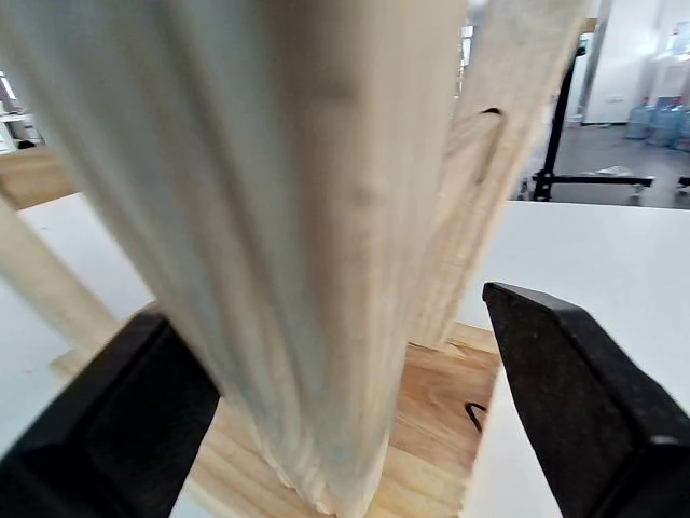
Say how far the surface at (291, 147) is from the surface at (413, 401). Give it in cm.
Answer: Around 17.9 centimetres.
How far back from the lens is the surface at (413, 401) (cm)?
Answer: Around 18.8 centimetres.
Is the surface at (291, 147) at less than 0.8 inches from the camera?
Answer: No.
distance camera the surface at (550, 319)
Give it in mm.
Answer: Around 67 millimetres.
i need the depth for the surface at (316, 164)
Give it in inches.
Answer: Around 1.6 inches.
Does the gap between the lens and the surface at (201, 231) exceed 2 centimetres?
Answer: Yes.
